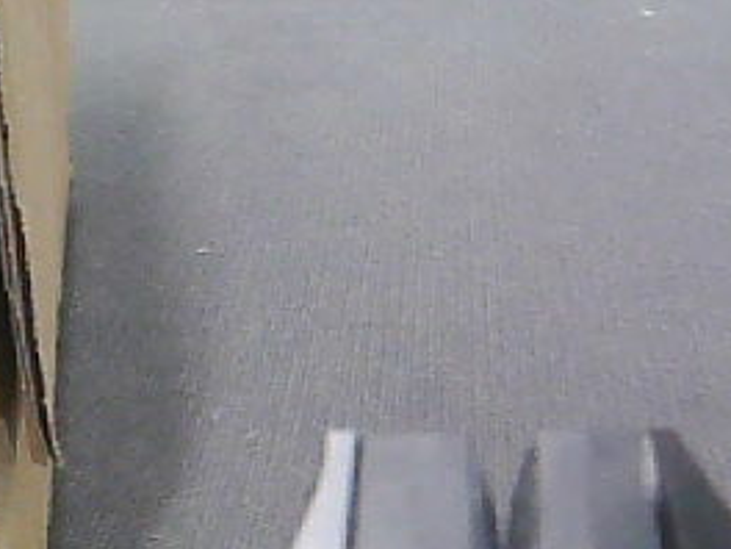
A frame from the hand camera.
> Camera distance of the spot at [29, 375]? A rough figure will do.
13 inches
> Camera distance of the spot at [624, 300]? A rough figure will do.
19 inches
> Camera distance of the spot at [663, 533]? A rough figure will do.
4 inches
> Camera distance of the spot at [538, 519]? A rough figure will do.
4 inches
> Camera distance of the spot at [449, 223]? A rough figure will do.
21 inches
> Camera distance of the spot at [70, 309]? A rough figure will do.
19 inches
